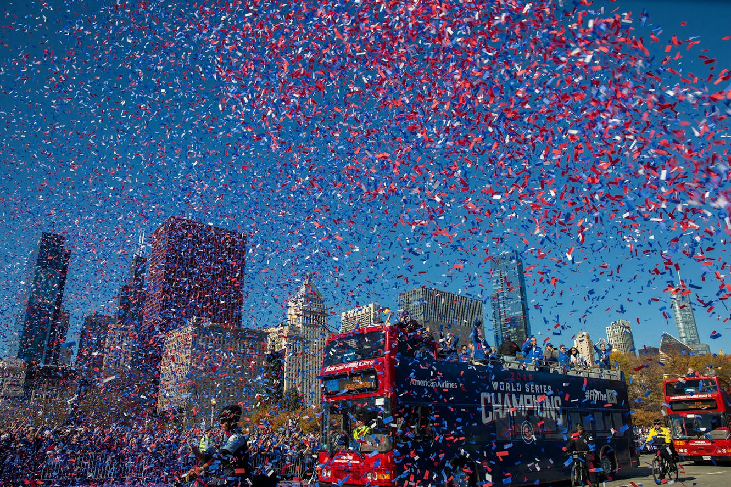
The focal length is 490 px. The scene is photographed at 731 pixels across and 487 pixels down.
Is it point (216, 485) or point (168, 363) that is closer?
point (216, 485)

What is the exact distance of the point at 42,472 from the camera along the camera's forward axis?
1754 centimetres

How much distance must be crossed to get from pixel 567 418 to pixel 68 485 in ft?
58.0

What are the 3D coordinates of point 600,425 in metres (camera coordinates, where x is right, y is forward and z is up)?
(8.36, 17.38, -6.52)

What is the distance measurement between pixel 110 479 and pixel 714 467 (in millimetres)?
26102

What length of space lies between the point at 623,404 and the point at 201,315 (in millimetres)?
16319

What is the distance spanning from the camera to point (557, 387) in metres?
16.4

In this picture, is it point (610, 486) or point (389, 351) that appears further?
point (610, 486)

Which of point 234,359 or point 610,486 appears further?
point 610,486

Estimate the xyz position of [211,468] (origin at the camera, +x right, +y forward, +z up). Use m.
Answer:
(-2.35, 7.53, -3.45)

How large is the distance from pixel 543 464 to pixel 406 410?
5.84 metres

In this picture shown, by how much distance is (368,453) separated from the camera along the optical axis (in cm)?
1217

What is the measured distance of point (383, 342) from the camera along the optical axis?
12.6 meters

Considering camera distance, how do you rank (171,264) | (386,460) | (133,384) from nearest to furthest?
(386,460) → (171,264) → (133,384)

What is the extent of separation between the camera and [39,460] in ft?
58.5

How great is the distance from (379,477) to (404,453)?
81 cm

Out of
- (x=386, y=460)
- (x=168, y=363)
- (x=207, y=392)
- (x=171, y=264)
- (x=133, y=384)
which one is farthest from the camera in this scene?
(x=207, y=392)

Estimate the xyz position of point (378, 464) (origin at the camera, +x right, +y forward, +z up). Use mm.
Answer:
(319, 11840, -5355)

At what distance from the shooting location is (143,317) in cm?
1716

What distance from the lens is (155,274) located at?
15.9 meters

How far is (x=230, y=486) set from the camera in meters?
7.39

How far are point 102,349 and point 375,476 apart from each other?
31.7 feet

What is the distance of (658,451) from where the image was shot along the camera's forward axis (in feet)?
56.4
